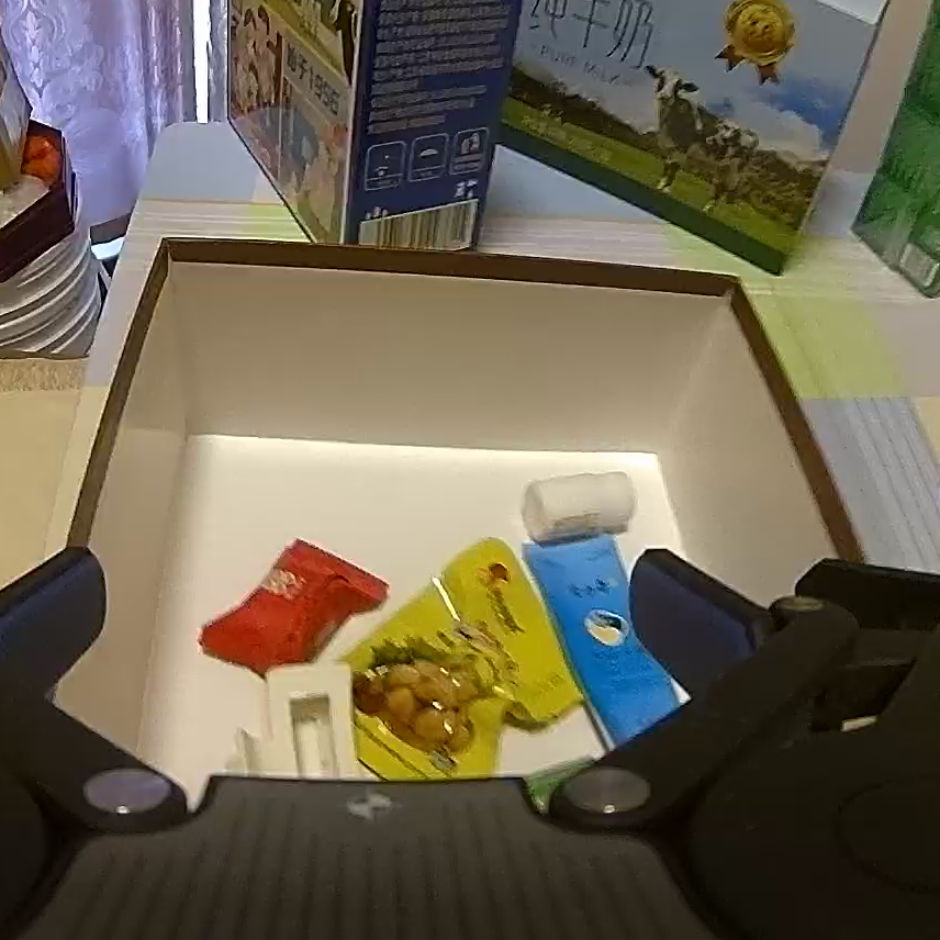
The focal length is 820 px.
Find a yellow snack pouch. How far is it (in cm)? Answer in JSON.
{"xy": [457, 673], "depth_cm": 29.7}
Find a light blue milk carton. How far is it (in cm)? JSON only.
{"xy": [687, 91], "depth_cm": 50.6}
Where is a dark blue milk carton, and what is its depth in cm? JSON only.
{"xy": [380, 14], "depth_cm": 36.6}
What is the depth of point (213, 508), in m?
0.367
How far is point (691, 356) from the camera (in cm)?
35.8
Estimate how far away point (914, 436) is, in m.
0.432
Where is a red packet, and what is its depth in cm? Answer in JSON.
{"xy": [298, 607], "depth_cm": 30.8}
